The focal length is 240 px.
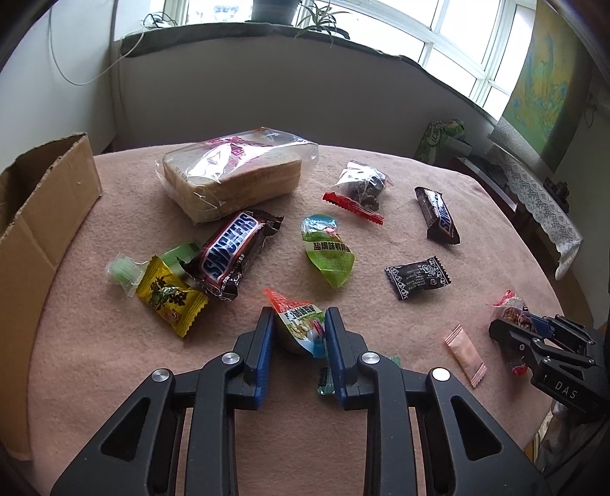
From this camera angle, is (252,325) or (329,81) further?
(329,81)

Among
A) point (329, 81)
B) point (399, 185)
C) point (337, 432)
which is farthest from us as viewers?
point (329, 81)

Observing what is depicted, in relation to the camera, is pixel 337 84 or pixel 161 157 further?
pixel 337 84

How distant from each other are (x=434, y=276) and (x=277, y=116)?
2.130 ft

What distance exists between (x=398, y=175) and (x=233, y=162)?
222 millimetres

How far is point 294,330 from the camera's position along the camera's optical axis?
0.345ft

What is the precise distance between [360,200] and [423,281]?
0.087 metres

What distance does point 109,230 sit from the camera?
0.454 feet

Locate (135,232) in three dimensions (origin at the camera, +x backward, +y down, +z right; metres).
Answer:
(-0.143, -0.015, -0.122)

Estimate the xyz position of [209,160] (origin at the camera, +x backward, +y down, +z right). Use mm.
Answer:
(-152, -67, -66)

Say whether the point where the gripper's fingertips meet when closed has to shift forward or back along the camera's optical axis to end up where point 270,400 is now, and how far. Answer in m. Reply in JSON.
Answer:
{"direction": "back", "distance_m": 0.034}

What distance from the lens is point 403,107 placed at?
659 millimetres

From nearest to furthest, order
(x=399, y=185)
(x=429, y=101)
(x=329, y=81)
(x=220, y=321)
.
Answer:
(x=220, y=321) → (x=399, y=185) → (x=329, y=81) → (x=429, y=101)

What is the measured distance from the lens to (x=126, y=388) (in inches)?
3.12

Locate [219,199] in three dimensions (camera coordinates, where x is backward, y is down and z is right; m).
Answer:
(-0.140, -0.034, -0.051)

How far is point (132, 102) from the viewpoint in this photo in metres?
0.436

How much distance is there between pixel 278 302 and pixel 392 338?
76mm

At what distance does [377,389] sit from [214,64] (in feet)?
2.331

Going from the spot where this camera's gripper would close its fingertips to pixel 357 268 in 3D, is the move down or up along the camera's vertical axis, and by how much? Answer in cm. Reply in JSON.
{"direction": "up", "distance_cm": 2.4}

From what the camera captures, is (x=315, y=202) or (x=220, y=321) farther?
(x=315, y=202)

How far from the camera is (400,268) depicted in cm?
16.7

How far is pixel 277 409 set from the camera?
0.094 m

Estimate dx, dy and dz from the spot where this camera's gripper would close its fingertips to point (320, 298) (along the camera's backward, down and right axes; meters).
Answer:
(-0.012, -0.007, 0.013)

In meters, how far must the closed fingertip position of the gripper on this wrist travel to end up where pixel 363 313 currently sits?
0.042

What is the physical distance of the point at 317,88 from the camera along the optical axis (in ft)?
1.868

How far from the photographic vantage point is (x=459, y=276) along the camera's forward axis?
181mm

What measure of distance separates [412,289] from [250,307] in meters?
0.113
